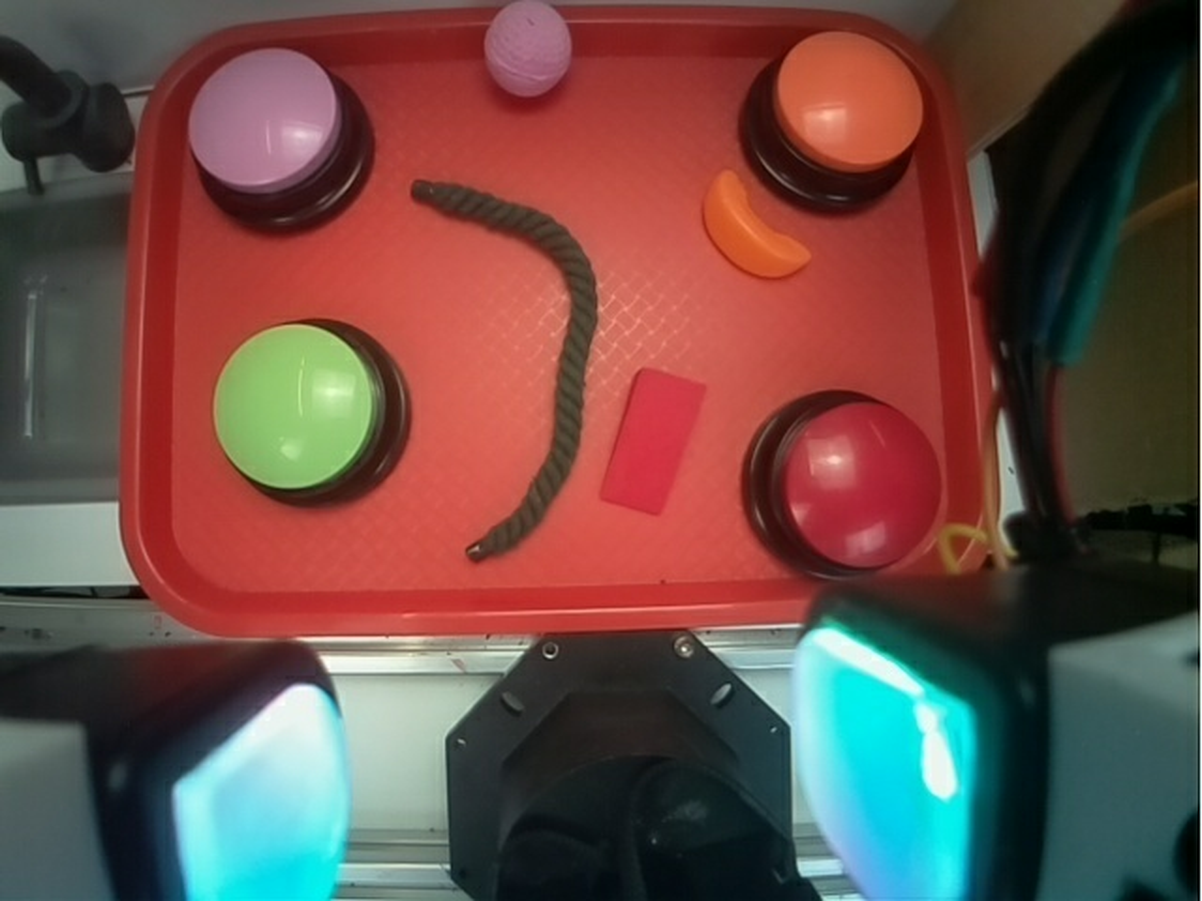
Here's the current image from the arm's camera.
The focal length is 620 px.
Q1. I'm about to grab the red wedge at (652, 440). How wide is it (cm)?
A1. around 3.1 centimetres

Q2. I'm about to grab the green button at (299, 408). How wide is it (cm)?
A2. around 6.9 centimetres

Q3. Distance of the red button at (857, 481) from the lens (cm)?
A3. around 25.9 centimetres

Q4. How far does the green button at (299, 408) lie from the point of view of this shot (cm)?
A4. around 25.0 centimetres

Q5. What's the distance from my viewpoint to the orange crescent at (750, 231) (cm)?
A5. around 28.5 centimetres

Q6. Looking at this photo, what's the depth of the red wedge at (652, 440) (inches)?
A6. around 10.8 inches

